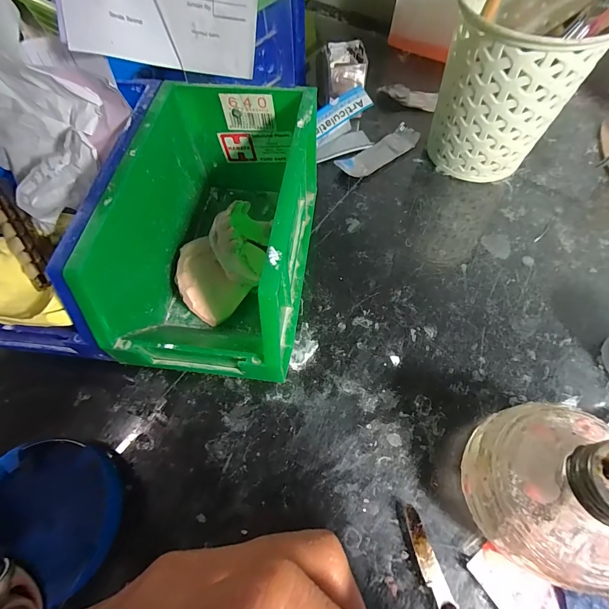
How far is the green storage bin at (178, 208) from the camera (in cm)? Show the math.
Endpoints: (190, 85), (190, 372)
Real span ≈ 18.6 cm
Apparent span = 372 − 85 = 287 px
Focal length ≈ 340 px
Depth = focal length × real span / apparent span = 340 × 18.6 / 287 = 22.0 cm
